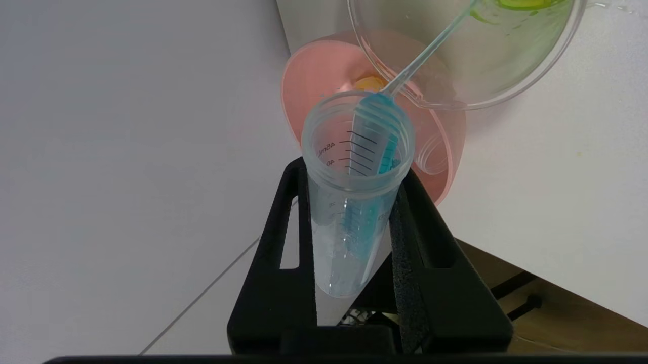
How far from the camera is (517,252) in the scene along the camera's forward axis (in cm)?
32.1

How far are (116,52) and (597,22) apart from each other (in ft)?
0.96

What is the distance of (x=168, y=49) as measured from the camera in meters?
0.25

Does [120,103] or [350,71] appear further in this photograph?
[350,71]

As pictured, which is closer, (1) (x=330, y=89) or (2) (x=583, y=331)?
(1) (x=330, y=89)

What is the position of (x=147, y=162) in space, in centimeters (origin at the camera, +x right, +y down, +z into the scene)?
(-14.3, -1.4, 26.9)

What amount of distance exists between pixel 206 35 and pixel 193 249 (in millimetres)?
208

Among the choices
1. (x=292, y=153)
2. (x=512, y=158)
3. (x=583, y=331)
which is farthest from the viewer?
(x=583, y=331)

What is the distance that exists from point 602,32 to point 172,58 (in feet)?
0.92

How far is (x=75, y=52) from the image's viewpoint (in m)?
0.21

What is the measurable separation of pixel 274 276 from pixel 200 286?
326 millimetres

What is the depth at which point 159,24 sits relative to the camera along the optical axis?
0.24m

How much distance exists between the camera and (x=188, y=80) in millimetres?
271

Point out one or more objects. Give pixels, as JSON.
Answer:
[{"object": "clear blue-tinted test tube", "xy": [357, 187]}, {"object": "clear glass beaker", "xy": [470, 56]}]

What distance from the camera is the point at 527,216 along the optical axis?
0.936 ft

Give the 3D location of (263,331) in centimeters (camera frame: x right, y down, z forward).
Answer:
(-1.2, 3.1, 6.6)

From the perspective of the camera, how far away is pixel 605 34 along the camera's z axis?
6.88 inches

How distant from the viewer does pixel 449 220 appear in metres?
0.36
